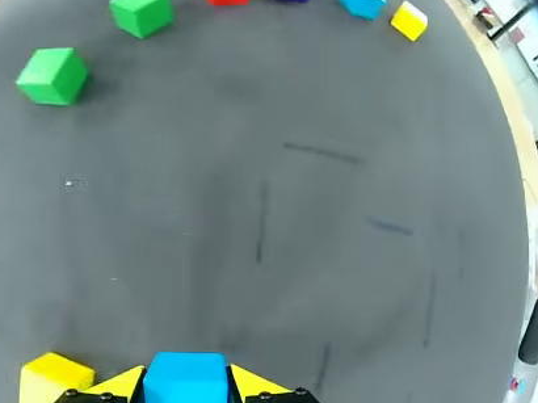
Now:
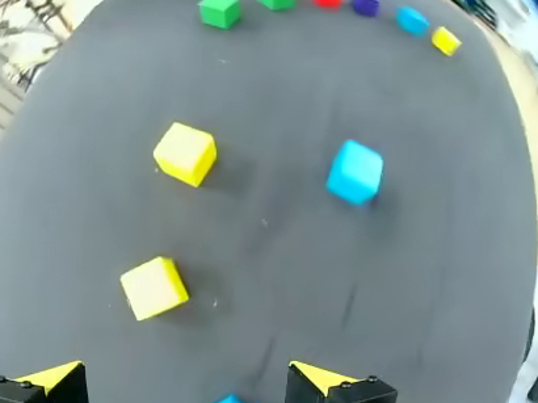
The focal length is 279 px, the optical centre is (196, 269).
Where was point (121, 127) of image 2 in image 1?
out of view
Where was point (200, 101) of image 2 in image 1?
[48, 283]
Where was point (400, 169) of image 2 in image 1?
[362, 313]
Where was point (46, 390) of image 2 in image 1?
on the gripper
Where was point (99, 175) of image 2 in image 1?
out of view
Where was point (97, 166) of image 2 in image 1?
out of view
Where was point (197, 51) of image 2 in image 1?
[29, 174]
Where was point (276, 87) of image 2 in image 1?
[149, 225]
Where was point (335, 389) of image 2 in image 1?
on the gripper
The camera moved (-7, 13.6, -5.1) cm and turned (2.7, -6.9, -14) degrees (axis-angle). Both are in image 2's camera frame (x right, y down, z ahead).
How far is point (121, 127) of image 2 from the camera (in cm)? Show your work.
In image 1: out of view, so can't triangulate
Estimated depth ~ 21.1 cm
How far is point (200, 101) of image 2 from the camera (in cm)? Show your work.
In image 1: (48, 283)
Lens distortion: too large to triangulate
Estimated depth ~ 20.1 cm
